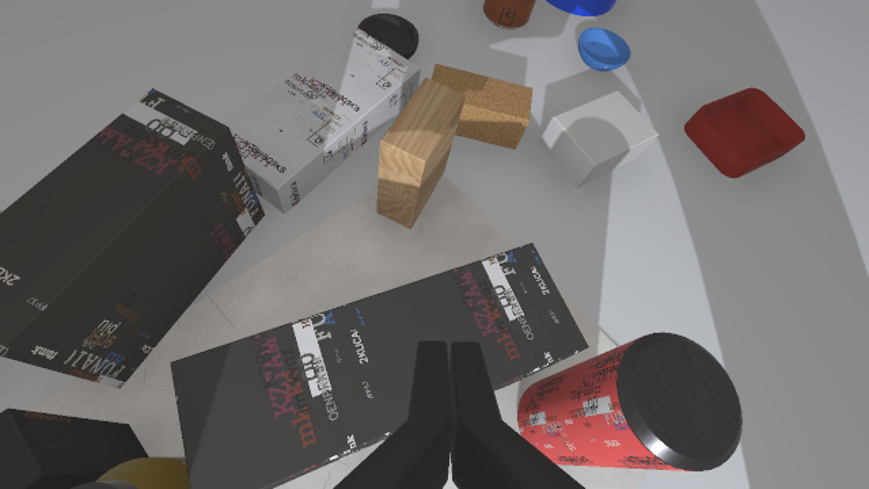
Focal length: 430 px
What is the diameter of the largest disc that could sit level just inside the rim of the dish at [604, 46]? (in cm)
roughly 5.5 centimetres
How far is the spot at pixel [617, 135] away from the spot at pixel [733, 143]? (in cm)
roughly 16.2 centimetres
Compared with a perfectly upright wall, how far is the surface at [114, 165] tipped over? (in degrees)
roughly 90 deg
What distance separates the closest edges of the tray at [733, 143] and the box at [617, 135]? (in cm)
roughly 7.3 centimetres
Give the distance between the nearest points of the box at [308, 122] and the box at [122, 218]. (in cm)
roughly 1.0 centimetres
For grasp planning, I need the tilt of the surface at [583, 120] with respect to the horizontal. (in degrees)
roughly 0 deg
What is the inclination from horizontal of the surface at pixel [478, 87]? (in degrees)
roughly 0 deg
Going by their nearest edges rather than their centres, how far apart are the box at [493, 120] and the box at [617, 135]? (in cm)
roughly 2.1 centimetres
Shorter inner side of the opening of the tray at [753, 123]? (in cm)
roughly 7.0 centimetres
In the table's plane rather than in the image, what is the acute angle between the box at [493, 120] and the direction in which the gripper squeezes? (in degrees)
roughly 10 deg
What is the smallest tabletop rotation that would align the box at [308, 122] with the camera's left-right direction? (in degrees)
roughly 54 deg
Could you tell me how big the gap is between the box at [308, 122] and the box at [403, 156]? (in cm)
roughly 4.0 centimetres
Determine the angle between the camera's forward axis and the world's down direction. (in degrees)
roughly 28 deg
